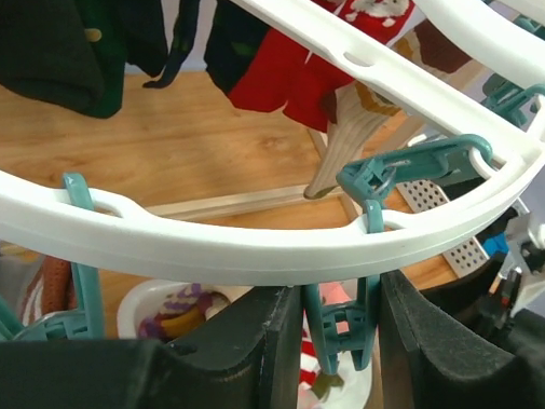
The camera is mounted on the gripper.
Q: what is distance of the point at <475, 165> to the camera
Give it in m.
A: Close to 0.132 m.
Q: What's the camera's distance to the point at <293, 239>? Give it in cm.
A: It's about 10.2 cm away.
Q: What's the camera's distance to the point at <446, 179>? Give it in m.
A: About 0.137 m.
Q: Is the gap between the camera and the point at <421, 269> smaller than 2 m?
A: yep
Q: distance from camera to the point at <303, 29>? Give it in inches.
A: Somewhere near 6.4 in.
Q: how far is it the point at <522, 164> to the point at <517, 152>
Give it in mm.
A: Around 5 mm, point to point.
